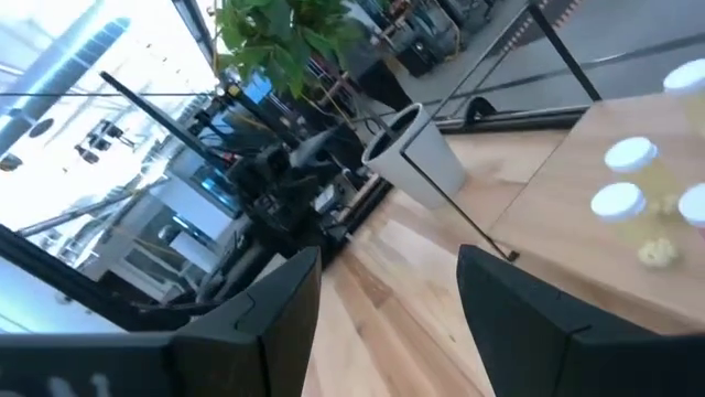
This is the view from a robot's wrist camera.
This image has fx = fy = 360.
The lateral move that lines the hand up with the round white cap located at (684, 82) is 20.8 cm to the right.
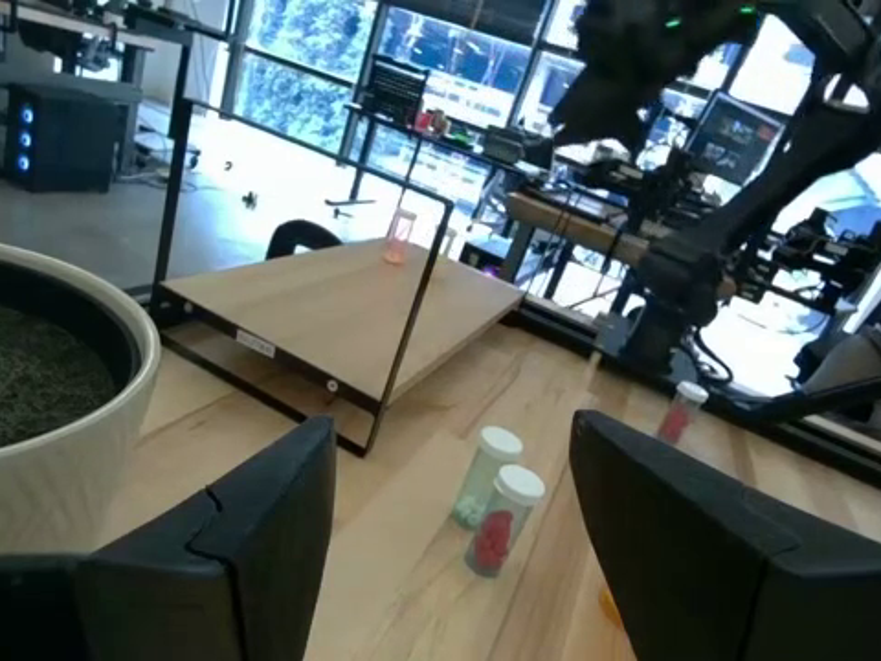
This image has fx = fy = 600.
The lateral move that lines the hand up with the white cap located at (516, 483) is 5.3 cm to the right.
